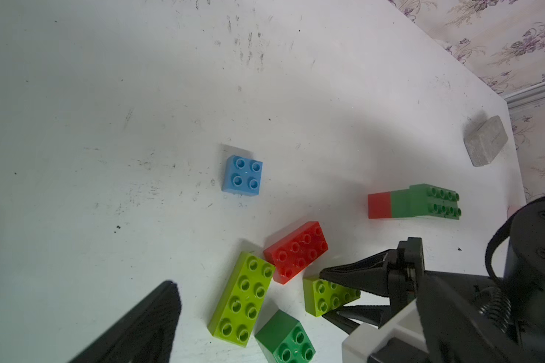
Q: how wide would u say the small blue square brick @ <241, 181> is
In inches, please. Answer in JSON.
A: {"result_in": 1.4}
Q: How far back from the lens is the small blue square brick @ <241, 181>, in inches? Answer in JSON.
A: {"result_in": 9.2}
